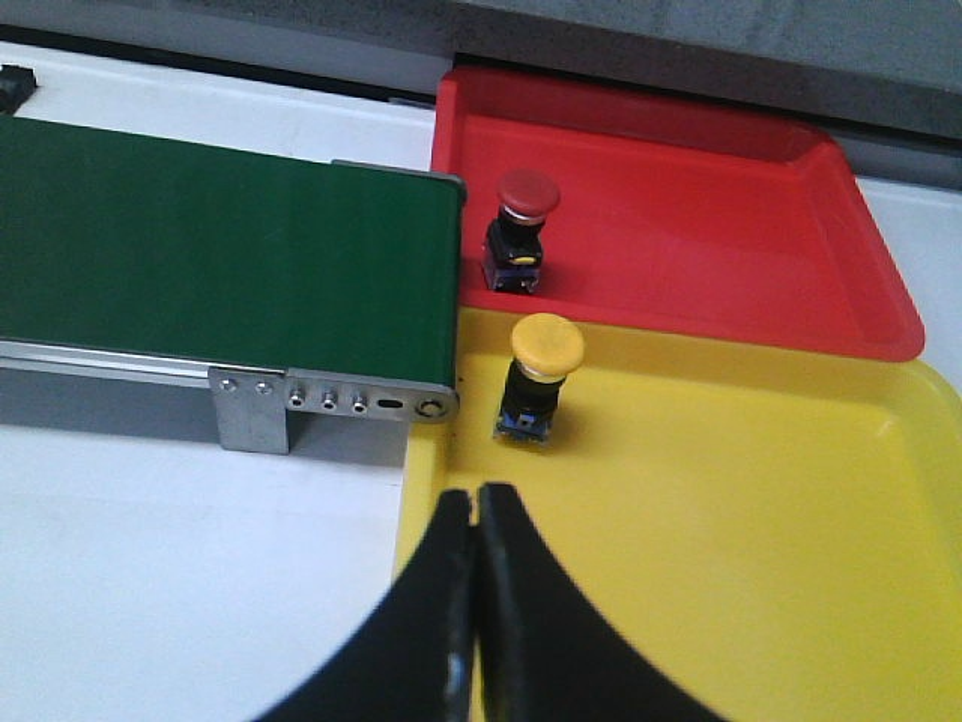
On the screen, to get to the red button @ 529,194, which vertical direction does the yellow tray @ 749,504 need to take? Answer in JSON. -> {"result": "up"}
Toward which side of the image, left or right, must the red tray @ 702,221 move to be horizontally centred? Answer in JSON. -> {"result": "left"}
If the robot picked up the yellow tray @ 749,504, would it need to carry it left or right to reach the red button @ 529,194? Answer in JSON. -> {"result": "left"}
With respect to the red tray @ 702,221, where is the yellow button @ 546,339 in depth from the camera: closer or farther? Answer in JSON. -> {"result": "closer"}
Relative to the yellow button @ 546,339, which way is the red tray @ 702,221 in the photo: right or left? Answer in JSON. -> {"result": "right"}
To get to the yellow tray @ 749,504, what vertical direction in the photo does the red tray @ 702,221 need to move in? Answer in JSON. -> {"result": "down"}
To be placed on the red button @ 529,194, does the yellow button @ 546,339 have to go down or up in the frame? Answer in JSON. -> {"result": "up"}
